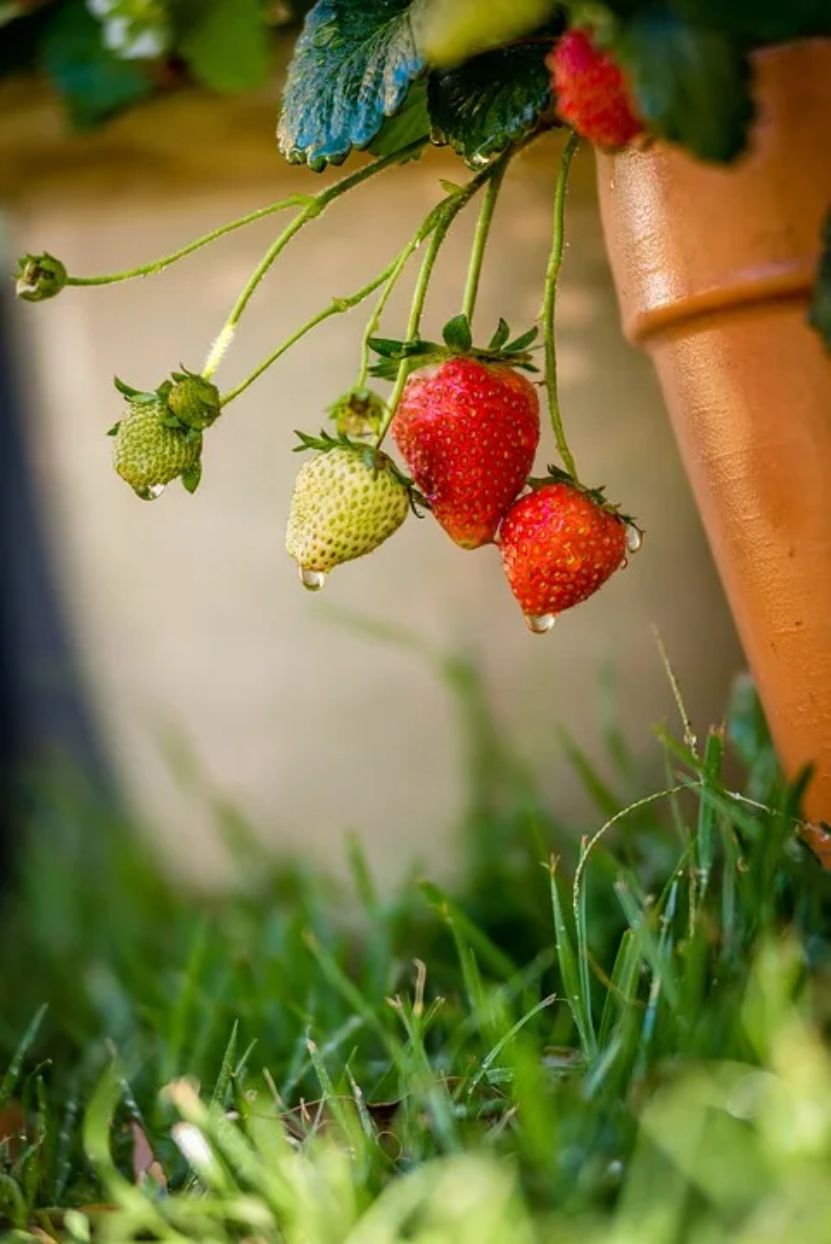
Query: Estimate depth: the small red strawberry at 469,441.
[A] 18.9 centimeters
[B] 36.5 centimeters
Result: [B] 36.5 centimeters
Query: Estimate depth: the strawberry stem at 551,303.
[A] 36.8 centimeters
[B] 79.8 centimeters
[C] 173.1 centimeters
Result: [A] 36.8 centimeters
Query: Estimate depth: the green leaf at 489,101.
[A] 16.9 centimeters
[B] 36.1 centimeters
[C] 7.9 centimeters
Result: [B] 36.1 centimeters
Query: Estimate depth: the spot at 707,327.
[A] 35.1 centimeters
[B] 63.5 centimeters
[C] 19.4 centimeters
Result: [A] 35.1 centimeters
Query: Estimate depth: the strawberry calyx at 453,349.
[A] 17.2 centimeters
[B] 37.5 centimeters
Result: [B] 37.5 centimeters
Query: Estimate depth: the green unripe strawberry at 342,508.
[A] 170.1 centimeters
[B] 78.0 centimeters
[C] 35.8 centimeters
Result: [C] 35.8 centimeters
